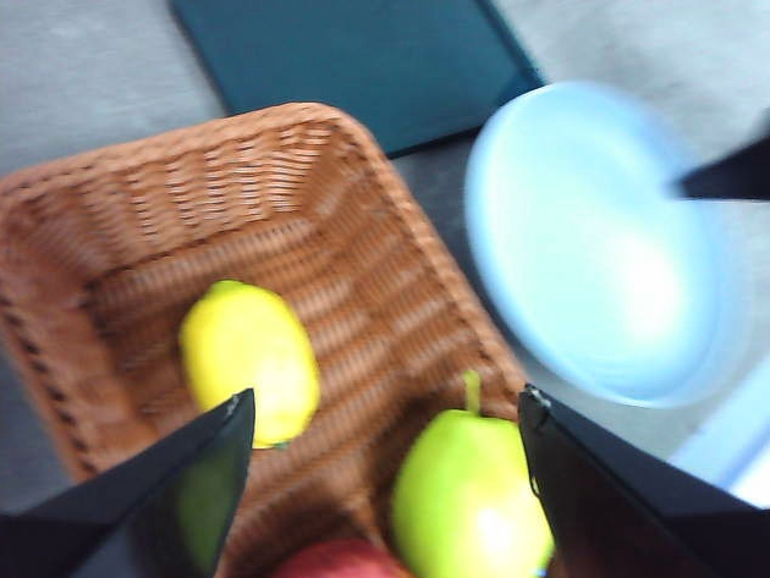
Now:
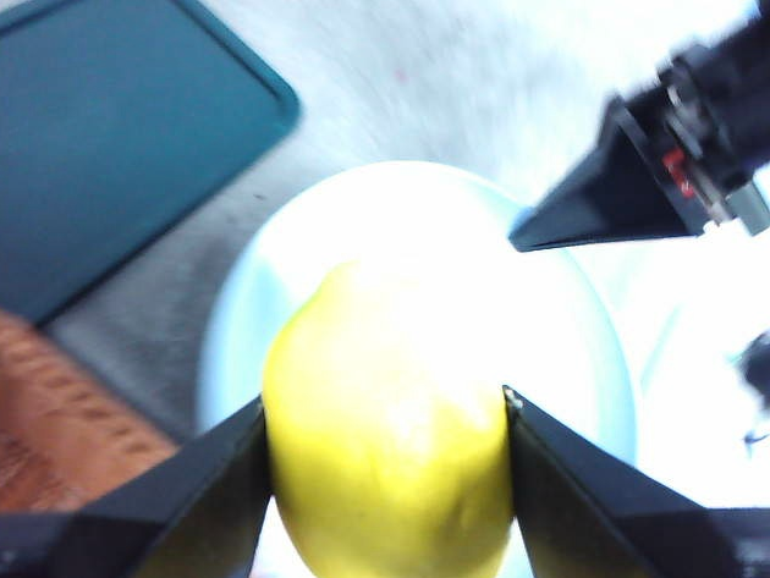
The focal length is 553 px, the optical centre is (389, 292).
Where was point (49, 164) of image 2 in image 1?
[373, 70]
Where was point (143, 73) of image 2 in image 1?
[446, 36]
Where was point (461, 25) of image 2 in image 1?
[681, 88]
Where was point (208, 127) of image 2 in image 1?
[481, 87]
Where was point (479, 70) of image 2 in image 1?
[689, 125]
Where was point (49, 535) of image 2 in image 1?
on the gripper
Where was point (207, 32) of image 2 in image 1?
[495, 25]
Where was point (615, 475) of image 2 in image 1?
on the gripper
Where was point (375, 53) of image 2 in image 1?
[611, 83]
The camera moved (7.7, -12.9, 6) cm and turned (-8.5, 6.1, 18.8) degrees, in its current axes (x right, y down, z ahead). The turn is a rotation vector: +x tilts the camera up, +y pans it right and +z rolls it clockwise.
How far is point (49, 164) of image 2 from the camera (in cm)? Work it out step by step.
Match in image 1: (373, 70)
Lens distortion: small
Corrected for the turn = (373, 70) rotated by (8.5, -6.1, -18.8) degrees = (220, -6)
Disparity in x = 220 - 49 = 171 px
Pixels from centre = 220 - 389 = -169 px
Depth = (focal length × move right - pixels from centre × move ahead) / disparity = (553 × 7.7 - (-169) × 6) / 171 = (4258.1 - (-1014)) / 171 = 5272.1 / 171 = 30.8 cm
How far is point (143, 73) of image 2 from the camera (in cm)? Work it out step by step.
Match in image 1: (446, 36)
Lens distortion: small
Corrected for the turn = (446, 36) rotated by (8.5, -6.1, -18.8) degrees = (283, -67)
Disparity in x = 283 - 143 = 140 px
Pixels from centre = 283 - 389 = -106 px
Depth = (focal length × move right - pixels from centre × move ahead) / disparity = (553 × 7.7 - (-106) × 6) / 140 = (4258.1 - (-636)) / 140 = 4894.1 / 140 = 35.0 cm
